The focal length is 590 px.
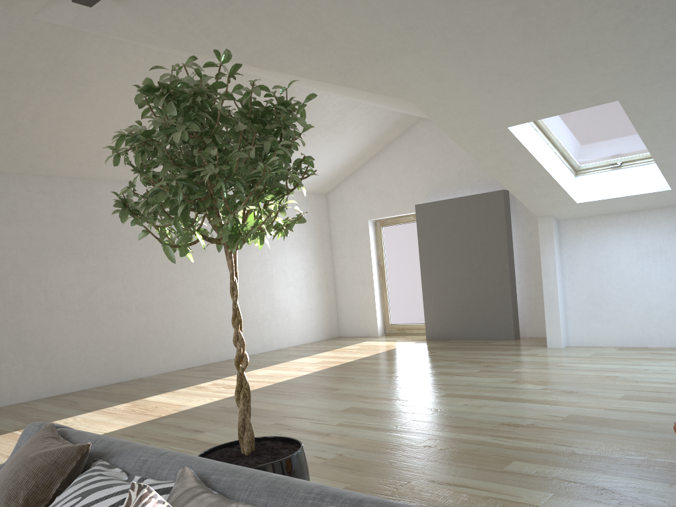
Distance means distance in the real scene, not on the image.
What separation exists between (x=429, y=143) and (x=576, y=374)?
5.29 m

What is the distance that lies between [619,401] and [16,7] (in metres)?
5.82

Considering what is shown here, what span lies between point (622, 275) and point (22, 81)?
693 cm

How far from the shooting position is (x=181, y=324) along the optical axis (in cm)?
896

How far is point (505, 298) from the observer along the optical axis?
28.4 ft

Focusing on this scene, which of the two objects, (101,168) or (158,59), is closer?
(158,59)

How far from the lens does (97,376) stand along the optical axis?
7966mm

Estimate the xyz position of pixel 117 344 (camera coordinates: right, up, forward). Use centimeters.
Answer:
(-301, -126, 822)

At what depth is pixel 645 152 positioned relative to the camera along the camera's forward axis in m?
6.39

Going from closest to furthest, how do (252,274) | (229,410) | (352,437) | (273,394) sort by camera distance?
(352,437)
(229,410)
(273,394)
(252,274)

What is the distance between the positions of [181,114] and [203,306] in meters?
7.61

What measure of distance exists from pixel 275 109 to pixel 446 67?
3277 mm

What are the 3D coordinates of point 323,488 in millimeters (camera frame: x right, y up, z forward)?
(-36, -575, 1408)

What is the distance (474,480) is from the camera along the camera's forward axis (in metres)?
3.13

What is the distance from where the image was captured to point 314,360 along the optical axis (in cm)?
849

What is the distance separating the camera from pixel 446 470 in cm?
332

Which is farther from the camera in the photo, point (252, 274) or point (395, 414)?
point (252, 274)

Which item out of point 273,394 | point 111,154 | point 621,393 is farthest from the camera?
point 111,154

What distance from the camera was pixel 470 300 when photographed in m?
9.07

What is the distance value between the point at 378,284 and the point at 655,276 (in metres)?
5.13

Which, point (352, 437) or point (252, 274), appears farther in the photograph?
point (252, 274)

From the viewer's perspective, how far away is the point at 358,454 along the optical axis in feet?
12.5

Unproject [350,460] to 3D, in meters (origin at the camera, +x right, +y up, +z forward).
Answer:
(0.08, -1.34, 3.71)
